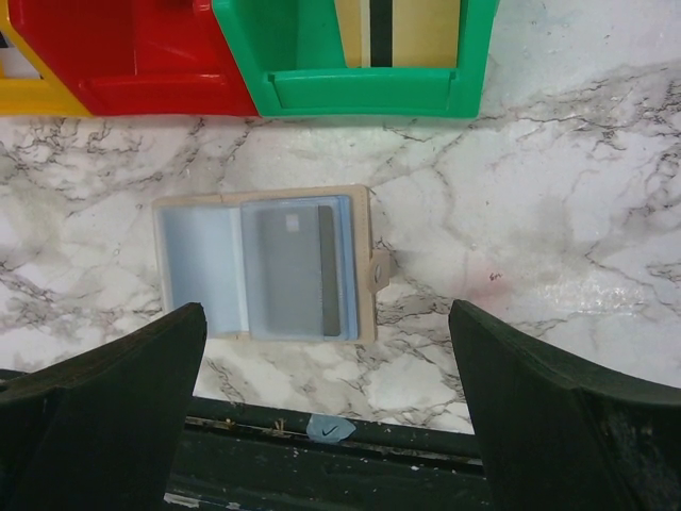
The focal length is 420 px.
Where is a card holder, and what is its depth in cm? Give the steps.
Position in the image: (201, 266)
Edge pixels: (268, 192), (278, 339)
Size in pixels = √((278 − 268)² + (339 − 192)²) = 147 px
Physical size ≈ 10.0 cm
Distance = focal length × physical size / size in pixels = 420 × 10.0 / 147 = 28.6 cm
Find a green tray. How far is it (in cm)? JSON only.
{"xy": [362, 91], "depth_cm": 21.0}
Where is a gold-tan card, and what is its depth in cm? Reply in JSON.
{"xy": [410, 28], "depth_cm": 23.0}
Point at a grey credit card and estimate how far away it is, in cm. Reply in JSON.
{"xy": [293, 266], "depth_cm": 27.5}
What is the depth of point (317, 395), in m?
0.299
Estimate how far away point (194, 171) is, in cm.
29.3
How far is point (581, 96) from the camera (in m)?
0.222
